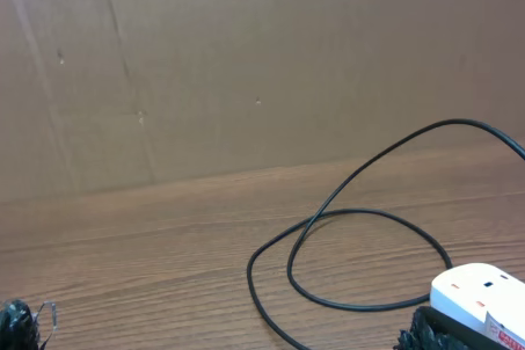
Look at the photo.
The white adapter at pixel (518,313) lies to the gripper's right.
Measured along the approach axis, the fingertips are short of the white adapter at pixel (518,313) by 116mm.
